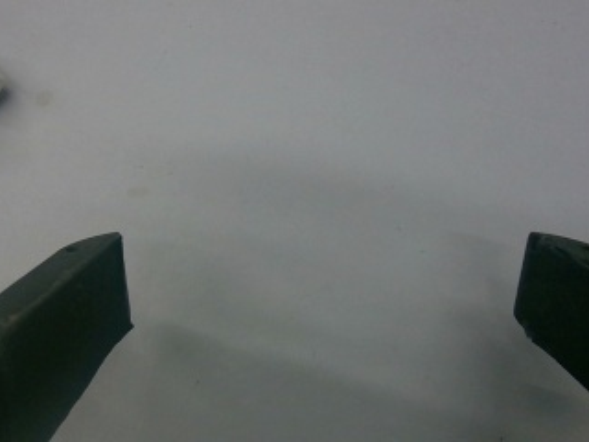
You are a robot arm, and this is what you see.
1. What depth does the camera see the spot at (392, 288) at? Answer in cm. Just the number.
11.1
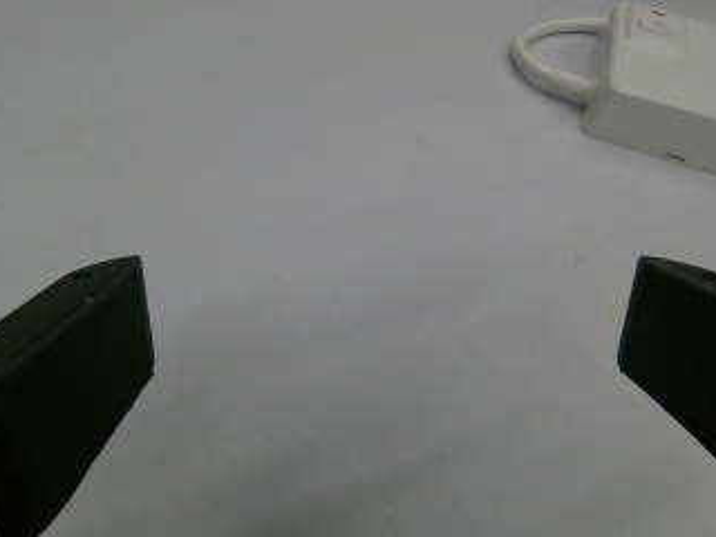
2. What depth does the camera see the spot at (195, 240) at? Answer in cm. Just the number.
16.3
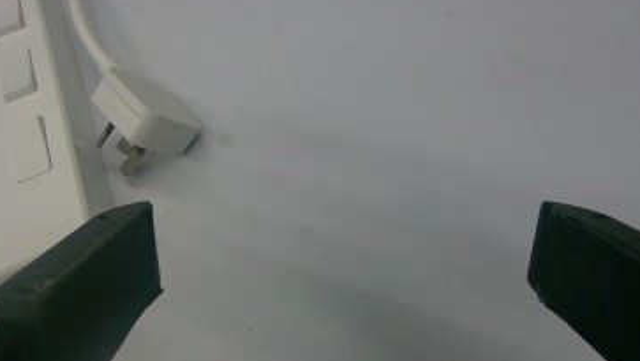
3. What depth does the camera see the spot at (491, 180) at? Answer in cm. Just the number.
16.5
